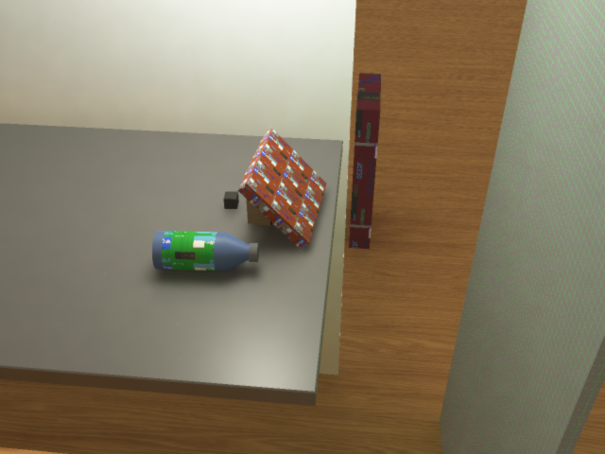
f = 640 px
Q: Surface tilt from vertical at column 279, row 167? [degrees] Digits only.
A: 44
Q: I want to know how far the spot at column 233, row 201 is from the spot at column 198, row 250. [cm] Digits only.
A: 18.2
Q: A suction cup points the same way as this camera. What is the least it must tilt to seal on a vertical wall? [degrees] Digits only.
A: 38
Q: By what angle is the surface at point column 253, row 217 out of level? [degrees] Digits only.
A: 90
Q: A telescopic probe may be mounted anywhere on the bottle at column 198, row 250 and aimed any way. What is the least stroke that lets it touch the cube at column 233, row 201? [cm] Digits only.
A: 12.3
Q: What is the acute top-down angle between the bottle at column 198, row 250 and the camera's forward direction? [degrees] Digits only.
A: 87
